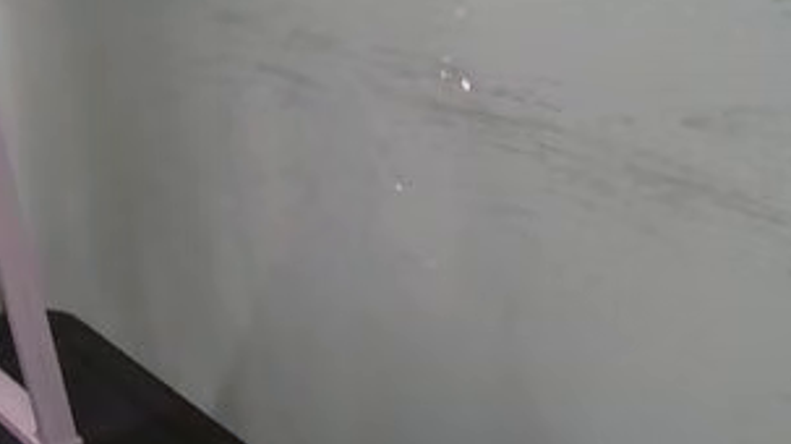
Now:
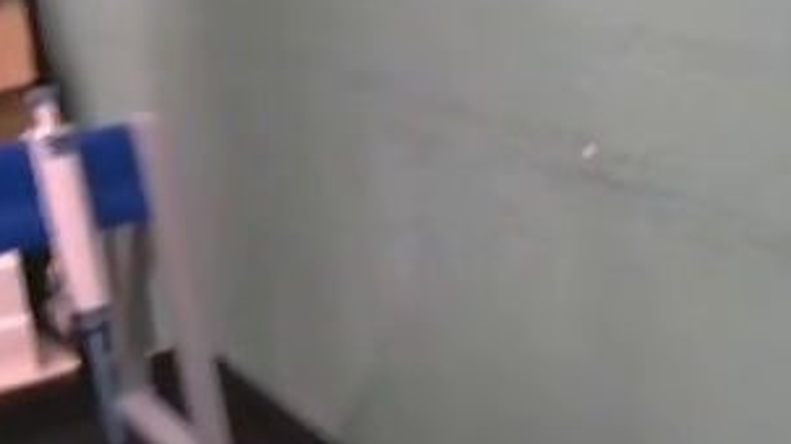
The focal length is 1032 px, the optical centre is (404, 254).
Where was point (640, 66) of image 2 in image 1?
out of view
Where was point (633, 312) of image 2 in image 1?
[514, 257]
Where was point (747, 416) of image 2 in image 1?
[634, 363]
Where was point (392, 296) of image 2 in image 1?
[266, 250]
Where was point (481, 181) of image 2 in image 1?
[355, 122]
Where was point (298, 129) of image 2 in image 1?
[163, 73]
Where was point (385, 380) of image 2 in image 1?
[261, 339]
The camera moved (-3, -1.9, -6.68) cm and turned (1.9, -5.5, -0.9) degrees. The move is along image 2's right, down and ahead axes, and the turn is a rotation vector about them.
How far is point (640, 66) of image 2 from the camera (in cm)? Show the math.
Same point in image 1: out of view, so can't triangulate
Depth by eye ≈ 84.2 cm
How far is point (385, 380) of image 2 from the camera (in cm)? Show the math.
Same point in image 1: (261, 339)
Lens distortion: small
With the camera's turn undone = (261, 339) rotated by (-1.9, 5.5, 0.9) degrees = (359, 371)
Disparity in x = 359 - 385 = -26 px
Pixels from centre = 359 - 404 = -45 px
Depth = (focal length × move right - pixels from centre × move ahead) / disparity = (1032 × (-3) - (-45) × (-6.68)) / (-26) = (-3096 - 300.6) / (-26) = -3396.6 / (-26) = 130.6 cm
